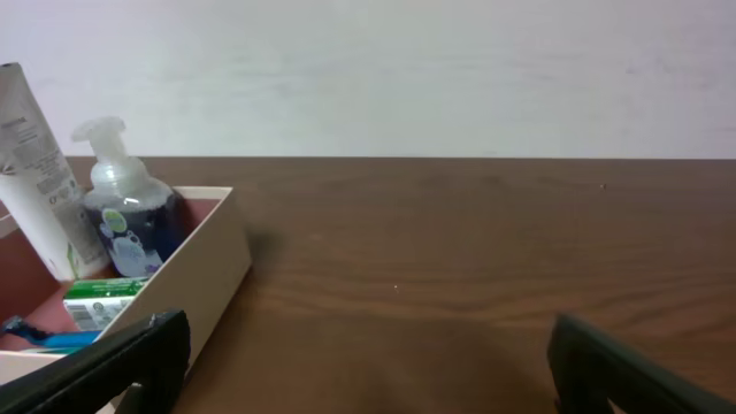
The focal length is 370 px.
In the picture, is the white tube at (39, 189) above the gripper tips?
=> yes
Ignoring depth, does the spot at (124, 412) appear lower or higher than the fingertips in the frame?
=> lower
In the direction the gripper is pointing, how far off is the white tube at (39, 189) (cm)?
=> ~21.0 cm
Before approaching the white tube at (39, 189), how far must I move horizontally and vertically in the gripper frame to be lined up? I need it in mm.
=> 270 mm to the left and 44 mm down
